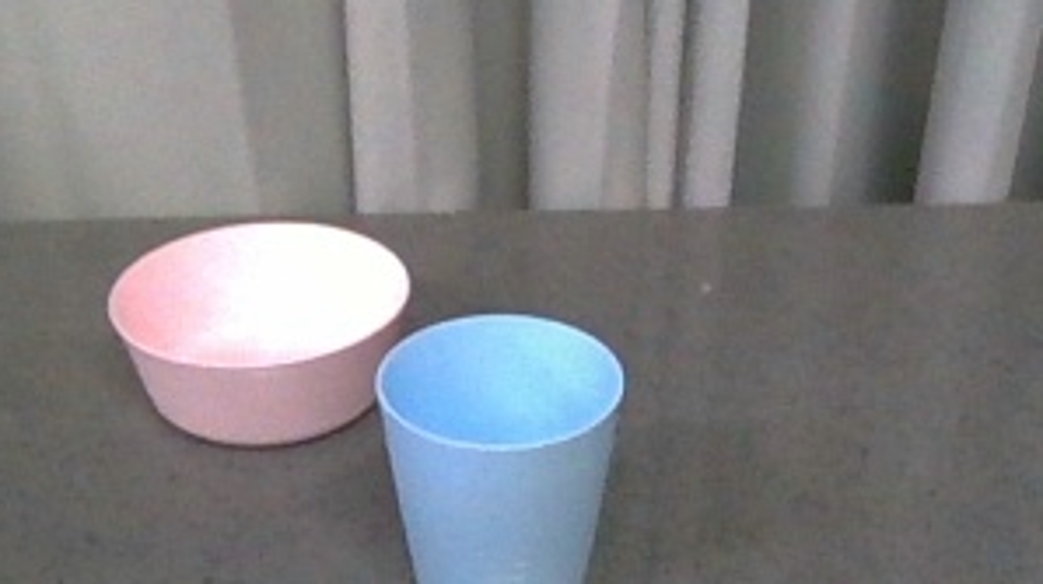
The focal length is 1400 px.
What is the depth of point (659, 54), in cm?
68.2
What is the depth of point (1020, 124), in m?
0.718
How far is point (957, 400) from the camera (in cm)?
57.1
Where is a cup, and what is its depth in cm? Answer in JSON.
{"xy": [502, 403], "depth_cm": 47.3}
